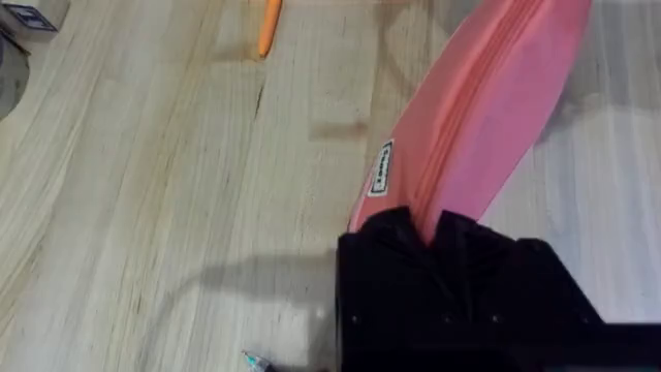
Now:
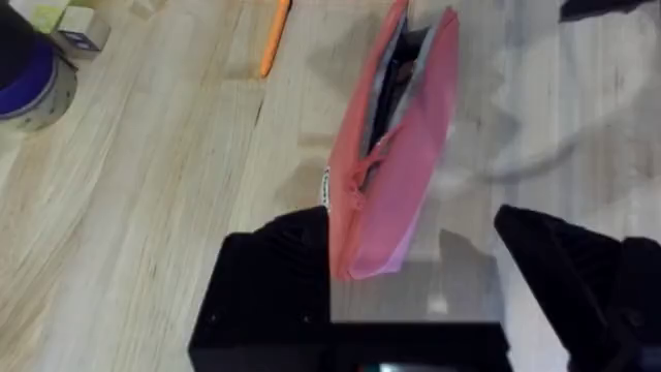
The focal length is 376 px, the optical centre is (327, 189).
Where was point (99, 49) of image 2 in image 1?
[56, 28]
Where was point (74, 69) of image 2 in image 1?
[25, 54]
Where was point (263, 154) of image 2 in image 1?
[268, 150]
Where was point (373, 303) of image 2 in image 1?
hidden
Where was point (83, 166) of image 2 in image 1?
[40, 175]
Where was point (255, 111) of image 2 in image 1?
[254, 98]
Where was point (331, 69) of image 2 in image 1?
[342, 46]
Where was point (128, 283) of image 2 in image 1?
[105, 320]
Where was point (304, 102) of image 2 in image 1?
[313, 86]
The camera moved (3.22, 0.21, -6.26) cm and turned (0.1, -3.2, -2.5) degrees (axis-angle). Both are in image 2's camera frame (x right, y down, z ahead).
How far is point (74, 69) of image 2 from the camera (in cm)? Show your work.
In image 1: (25, 54)
Lens distortion: small
Corrected for the turn = (25, 54) rotated by (-0.1, 3.2, 2.5) degrees = (64, 48)
Shift in y = 48 - 69 = -21 px
Pixels from centre = 48 - 189 = -141 px
Depth = (focal length * move down - pixels from centre * move ahead) / shift = (376 * 0.21 - (-141) * (-6.26)) / (-21) = (78.96 - 882.66) / (-21) = -803.7 / (-21) = 38.3 cm
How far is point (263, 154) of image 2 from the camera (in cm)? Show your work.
In image 1: (268, 150)
Lens distortion: small
Corrected for the turn = (268, 150) rotated by (-0.1, 3.2, 2.5) degrees = (291, 149)
Shift in x = 291 - 263 = 28 px
Pixels from centre = 291 - 327 = -36 px
Depth = (focal length * move right - pixels from centre * move ahead) / shift = (376 * 3.22 - (-36) * (-6.26)) / 28 = (1210.72 - 225.36) / 28 = 985.36 / 28 = 35.2 cm
